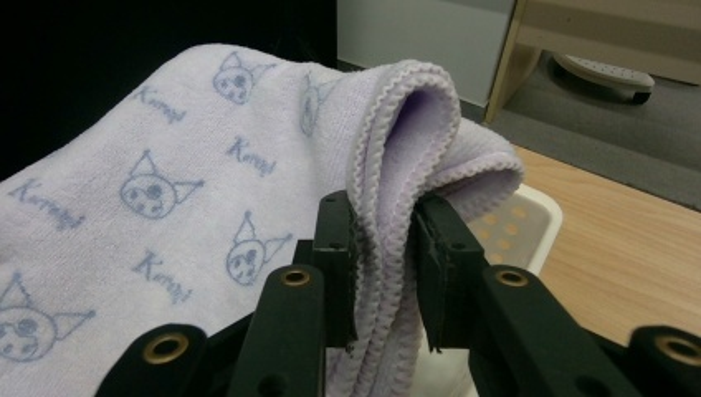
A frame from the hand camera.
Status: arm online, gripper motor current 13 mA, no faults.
Q1. i need the depth for pixel x=174, y=260
A1. 4.6 inches

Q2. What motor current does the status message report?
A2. 13 mA

Q3. Checking: how far is pixel x=594, y=235 from the towel near x=166, y=166?
A3. 12.4 inches

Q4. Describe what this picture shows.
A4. A black gripper pinches a folded pale lilac towel with blue cartoon faces on it, above a white basket on a wooden surface.

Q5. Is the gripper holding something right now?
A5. Yes, it is.

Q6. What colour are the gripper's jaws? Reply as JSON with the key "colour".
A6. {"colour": "black"}

Q7. Depth to the towel near x=166, y=166, please.
A7. 5.4 inches

